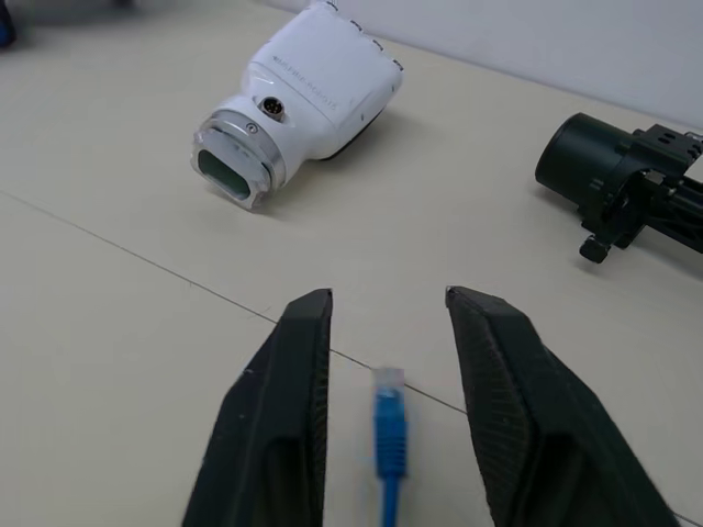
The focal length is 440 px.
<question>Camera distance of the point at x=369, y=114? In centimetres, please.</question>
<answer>27.6cm</answer>
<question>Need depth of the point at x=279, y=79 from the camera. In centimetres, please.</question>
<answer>24.3cm</answer>
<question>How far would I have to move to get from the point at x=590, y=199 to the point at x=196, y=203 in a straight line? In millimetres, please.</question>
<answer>232mm</answer>
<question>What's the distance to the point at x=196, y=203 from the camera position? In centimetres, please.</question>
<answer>26.8cm</answer>
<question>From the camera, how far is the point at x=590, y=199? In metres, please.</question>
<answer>0.245m</answer>
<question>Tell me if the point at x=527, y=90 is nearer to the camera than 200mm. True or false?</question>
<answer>False</answer>
